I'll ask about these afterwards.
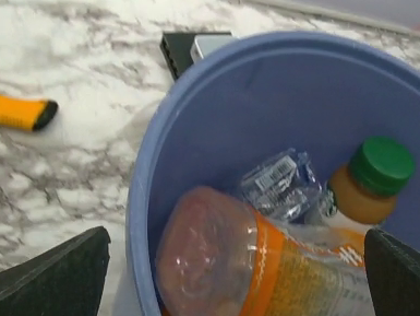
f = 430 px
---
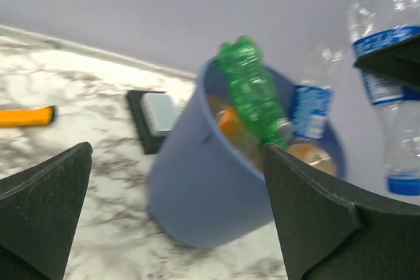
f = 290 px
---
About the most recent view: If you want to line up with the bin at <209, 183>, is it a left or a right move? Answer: right
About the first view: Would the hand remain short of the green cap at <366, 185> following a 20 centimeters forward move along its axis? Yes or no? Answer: no
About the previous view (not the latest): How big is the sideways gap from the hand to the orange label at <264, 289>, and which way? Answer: right 1.1 centimeters
